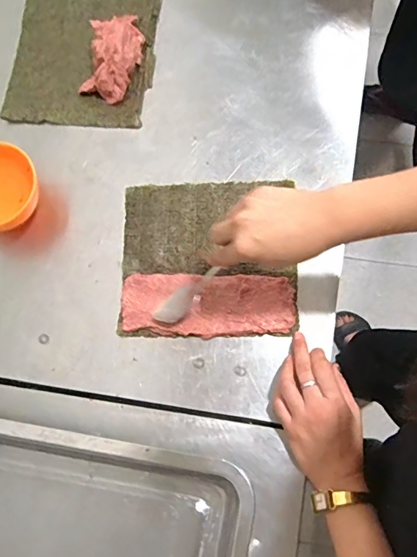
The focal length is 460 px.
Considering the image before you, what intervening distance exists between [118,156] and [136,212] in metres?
0.080

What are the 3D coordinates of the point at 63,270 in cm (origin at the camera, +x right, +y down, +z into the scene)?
(-16.8, -0.7, 55.0)

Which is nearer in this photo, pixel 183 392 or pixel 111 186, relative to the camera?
pixel 183 392

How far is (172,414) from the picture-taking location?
484 millimetres

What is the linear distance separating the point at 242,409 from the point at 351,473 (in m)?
0.124

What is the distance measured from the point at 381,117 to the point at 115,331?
1305mm

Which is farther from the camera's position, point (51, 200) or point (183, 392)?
point (51, 200)

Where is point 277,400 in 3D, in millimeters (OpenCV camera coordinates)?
(70, 123, 447)

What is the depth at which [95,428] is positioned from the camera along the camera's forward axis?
1.594 ft

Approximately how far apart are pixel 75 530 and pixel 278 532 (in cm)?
20.8

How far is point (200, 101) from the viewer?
23.58 inches

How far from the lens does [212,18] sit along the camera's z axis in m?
0.632

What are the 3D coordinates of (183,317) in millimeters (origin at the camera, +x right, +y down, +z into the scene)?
(-25, 43, 488)

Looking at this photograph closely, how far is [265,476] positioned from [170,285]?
22.7 centimetres

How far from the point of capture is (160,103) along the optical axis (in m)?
0.600

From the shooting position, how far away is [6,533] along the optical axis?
18.52 inches

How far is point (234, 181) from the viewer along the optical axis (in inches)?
21.84

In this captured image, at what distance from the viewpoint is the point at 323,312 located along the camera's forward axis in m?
0.490

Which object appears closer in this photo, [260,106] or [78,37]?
[260,106]

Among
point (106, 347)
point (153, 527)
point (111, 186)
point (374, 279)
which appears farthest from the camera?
point (374, 279)

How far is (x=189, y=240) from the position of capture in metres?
0.540

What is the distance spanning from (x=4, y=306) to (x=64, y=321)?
7.5 cm

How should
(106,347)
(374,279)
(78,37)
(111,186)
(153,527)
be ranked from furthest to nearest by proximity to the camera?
(374,279)
(78,37)
(111,186)
(106,347)
(153,527)
